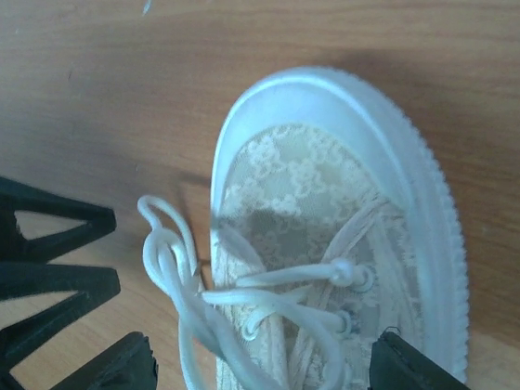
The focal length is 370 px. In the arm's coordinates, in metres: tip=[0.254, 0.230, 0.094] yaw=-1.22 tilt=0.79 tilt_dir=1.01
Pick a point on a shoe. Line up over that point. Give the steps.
Shoe: pixel (337, 250)
Going straight down, the gripper lands at: (305, 336)
Error right in the picture ≈ 0.009 m
Error up in the picture ≈ 0.028 m
Picture right, in the arm's axes = (cos(yaw), sin(yaw)) = (cos(-1.22), sin(-1.22)) = (0.344, -0.939)
Picture up, in the arm's axes = (-sin(yaw), cos(yaw)) = (0.939, 0.344)
Move = error right * picture right + error up * picture up = 0.009 * (0.344, -0.939) + 0.028 * (0.939, 0.344) = (0.029, 0.001) m
New position = tip + move = (0.254, 0.230) + (0.029, 0.001) = (0.283, 0.231) m
Length of the move = sqrt(0.029^2 + 0.001^2) = 0.029 m
Lined up already (within 0.02 m)? 0.029 >= 0.02, so no
